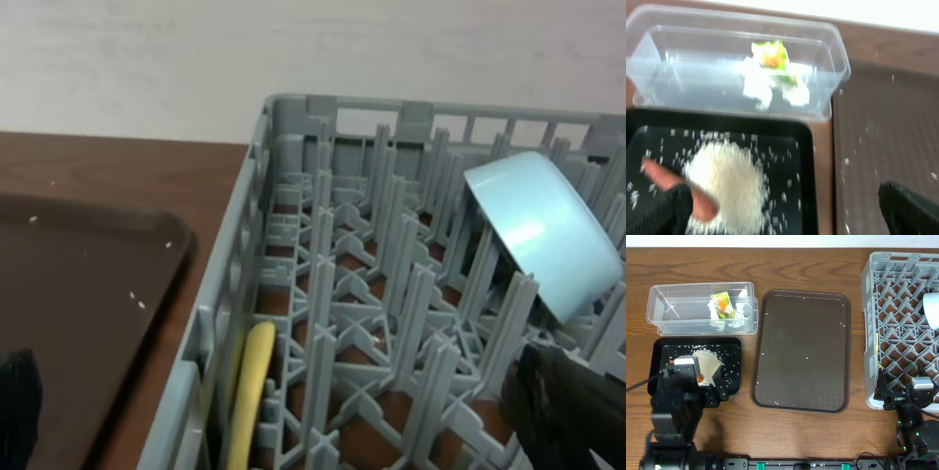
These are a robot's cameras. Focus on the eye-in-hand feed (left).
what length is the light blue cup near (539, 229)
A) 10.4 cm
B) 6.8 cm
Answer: A
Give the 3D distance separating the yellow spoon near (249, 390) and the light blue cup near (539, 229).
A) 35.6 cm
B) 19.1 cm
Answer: B
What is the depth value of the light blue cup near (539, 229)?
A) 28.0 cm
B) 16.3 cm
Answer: A
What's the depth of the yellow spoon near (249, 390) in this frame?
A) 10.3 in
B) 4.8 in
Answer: A
